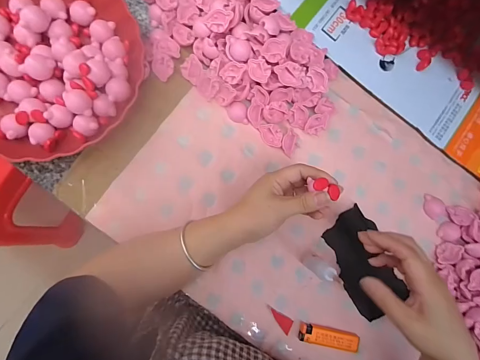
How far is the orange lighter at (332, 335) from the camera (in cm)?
39.9
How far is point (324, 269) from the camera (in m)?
0.355
